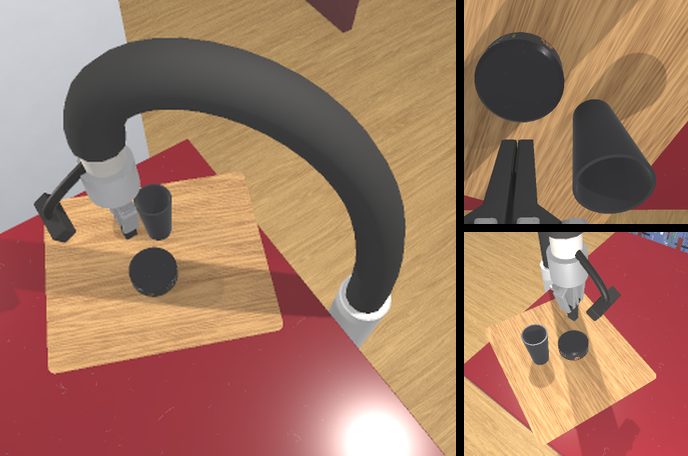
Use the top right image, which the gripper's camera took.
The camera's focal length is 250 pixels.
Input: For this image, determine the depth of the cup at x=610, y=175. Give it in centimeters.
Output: approximately 25 cm
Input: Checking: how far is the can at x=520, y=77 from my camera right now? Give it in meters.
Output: approximately 0.23 m
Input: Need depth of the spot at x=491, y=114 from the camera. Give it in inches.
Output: approximately 11 in
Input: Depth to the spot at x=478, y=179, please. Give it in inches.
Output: approximately 13 in
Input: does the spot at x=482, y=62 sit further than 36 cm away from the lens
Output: nope
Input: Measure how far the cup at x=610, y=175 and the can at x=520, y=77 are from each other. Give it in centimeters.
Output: approximately 13 cm
